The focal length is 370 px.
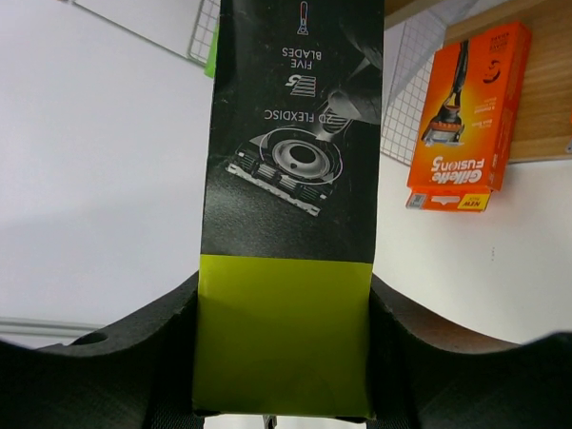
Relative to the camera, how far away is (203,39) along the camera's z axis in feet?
1.062

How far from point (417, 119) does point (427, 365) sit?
1.625 feet

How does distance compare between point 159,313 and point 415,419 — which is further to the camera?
point 159,313

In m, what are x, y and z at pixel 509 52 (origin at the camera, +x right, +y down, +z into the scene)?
(0.226, -0.163, 0.371)

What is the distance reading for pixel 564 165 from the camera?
0.336 meters

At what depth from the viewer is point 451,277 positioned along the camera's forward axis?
406mm

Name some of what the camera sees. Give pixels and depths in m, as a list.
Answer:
- black box (290, 166): 0.107 m

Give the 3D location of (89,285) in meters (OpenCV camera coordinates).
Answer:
(-0.431, 0.157, 0.813)

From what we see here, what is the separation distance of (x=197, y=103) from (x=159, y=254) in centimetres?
36.5

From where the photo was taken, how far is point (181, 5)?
0.318 m

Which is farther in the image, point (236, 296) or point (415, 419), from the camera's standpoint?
point (236, 296)

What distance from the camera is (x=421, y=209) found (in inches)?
18.27

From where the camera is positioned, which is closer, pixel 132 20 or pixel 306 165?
pixel 306 165

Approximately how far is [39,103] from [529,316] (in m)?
0.626

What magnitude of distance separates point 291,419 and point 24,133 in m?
0.583

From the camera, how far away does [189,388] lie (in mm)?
98

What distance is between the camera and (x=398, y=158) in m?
0.520

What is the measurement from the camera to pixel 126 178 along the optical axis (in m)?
0.615
